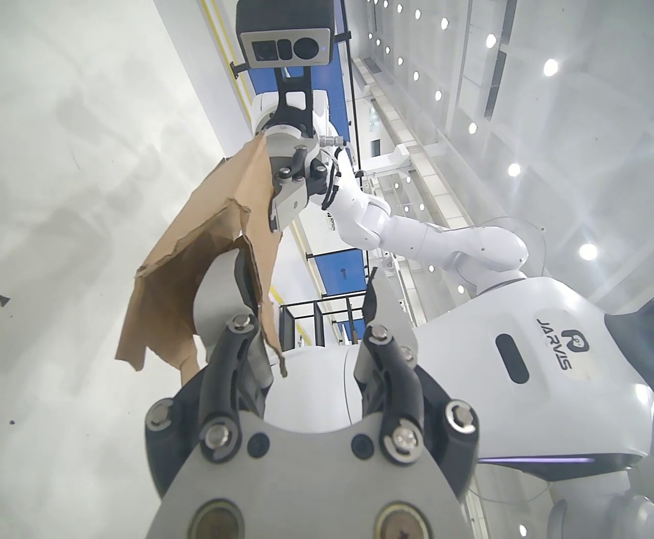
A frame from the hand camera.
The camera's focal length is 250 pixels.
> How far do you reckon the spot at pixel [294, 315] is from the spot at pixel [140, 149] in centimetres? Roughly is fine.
264 centimeters
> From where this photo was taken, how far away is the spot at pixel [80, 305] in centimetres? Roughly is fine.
20 centimeters
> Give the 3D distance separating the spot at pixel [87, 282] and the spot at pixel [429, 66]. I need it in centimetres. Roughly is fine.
699 centimeters
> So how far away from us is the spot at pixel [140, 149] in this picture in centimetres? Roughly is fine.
30 centimeters
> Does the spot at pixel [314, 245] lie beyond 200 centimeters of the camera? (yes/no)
yes
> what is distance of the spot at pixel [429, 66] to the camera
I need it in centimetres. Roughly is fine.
491 centimeters
